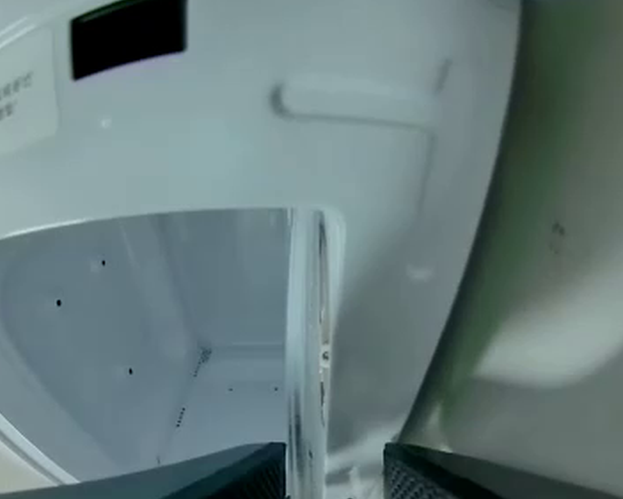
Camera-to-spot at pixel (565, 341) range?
5.5 centimeters
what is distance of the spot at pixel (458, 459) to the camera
5.7 centimeters
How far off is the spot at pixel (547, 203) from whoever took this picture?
6.2 centimeters
